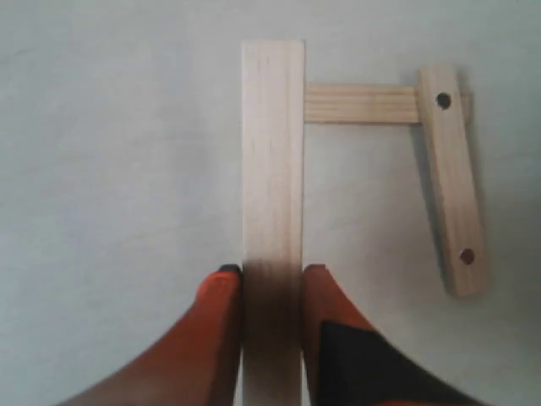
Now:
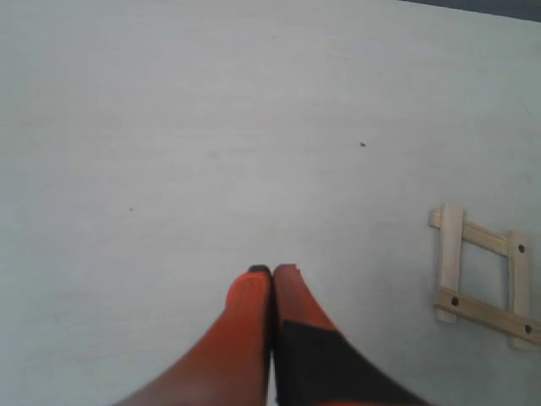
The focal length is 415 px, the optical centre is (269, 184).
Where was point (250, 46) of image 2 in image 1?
out of view
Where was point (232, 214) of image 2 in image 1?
out of view
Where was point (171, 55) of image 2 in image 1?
out of view
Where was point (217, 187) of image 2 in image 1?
out of view
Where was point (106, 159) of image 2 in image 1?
out of view
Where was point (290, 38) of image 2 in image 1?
out of view
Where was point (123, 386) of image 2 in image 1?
out of view
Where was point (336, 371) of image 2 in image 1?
on the gripper
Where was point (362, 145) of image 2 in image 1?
out of view
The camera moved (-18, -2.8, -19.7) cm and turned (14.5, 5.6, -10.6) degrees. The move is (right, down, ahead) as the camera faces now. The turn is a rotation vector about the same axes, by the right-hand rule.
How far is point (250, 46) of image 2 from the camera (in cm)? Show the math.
Same point in image 1: out of view, so can't triangulate
Depth by eye ~ 42.0 cm
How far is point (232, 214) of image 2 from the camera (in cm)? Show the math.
Same point in image 1: out of view, so can't triangulate
Depth by eye ~ 35.0 cm
